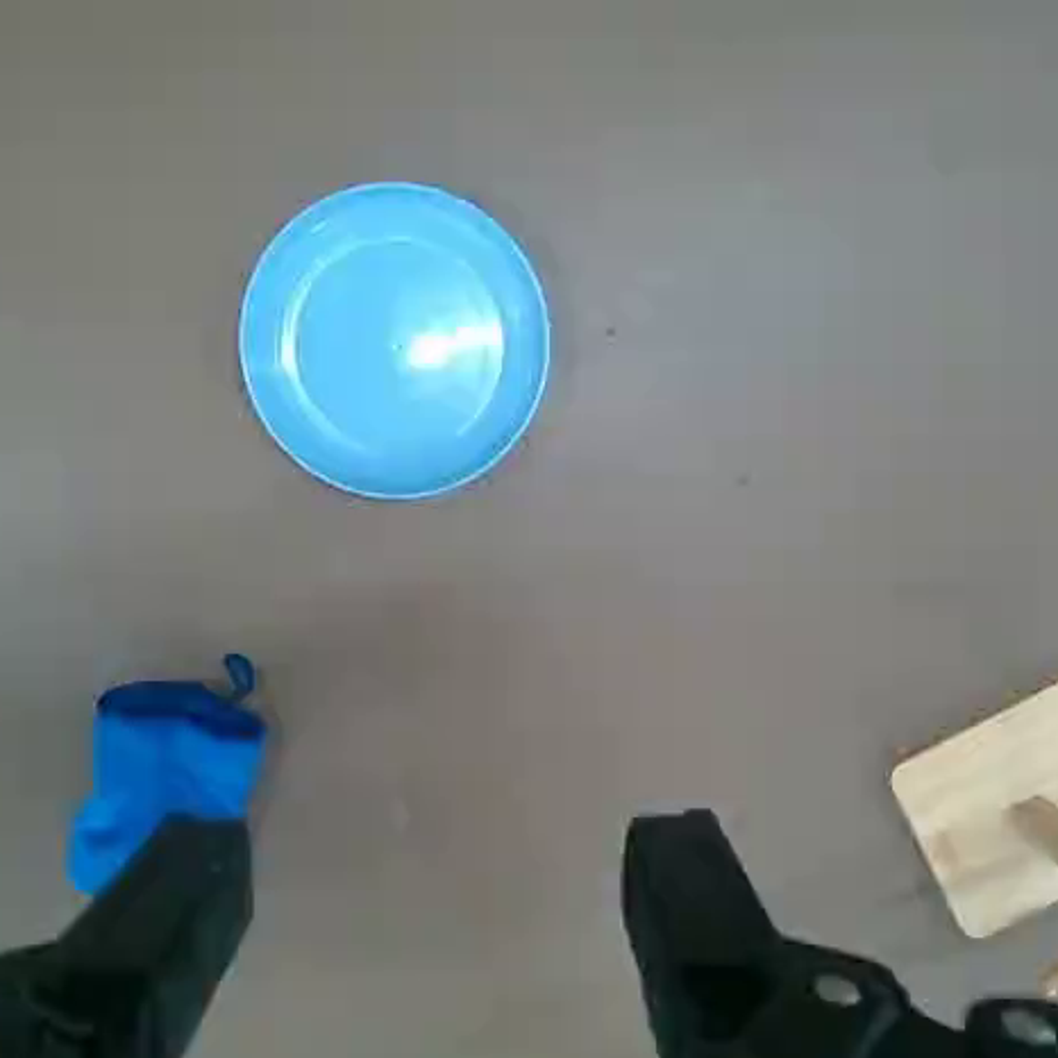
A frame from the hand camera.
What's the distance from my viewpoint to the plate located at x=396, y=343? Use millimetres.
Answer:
575
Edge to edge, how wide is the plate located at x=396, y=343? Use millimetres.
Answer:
198
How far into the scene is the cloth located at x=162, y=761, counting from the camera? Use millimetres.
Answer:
590
